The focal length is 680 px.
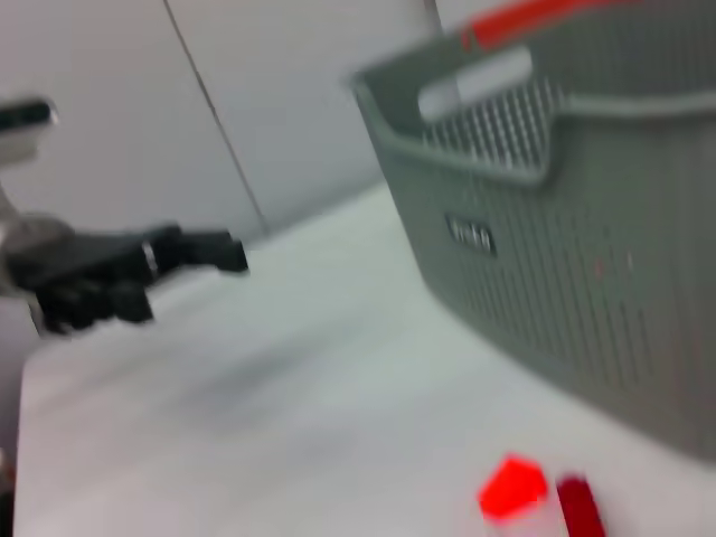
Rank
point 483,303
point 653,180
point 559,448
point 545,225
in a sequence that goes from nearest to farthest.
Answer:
point 653,180 < point 545,225 < point 559,448 < point 483,303

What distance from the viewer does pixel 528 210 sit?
1.125ft

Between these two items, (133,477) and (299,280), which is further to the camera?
(299,280)

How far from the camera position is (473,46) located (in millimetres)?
566

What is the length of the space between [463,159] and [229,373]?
1.017ft

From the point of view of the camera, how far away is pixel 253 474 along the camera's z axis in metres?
0.454

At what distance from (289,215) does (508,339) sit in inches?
19.81

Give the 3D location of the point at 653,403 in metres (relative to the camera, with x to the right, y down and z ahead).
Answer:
(0.141, 0.065, 0.334)

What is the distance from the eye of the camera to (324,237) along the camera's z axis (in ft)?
2.586

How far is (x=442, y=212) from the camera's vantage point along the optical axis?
444 mm

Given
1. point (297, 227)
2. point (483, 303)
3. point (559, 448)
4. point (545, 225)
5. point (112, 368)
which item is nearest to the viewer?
point (545, 225)

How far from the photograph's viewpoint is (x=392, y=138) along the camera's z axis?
0.457m

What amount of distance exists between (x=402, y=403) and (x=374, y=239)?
0.295m

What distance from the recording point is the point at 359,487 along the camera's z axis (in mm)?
410

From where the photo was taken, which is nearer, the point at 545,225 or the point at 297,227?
the point at 545,225

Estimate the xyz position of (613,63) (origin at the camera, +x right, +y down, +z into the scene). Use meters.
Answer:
(0.212, -0.177, 0.583)

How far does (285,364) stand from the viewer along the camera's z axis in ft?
1.865

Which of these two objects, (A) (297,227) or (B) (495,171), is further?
(A) (297,227)

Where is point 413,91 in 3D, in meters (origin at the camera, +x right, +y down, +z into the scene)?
(0.040, -0.146, 0.554)

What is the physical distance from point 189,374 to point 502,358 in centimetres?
28.7

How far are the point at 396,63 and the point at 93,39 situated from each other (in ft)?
1.289

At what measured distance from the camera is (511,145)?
0.604 m

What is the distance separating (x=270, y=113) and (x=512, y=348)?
508mm
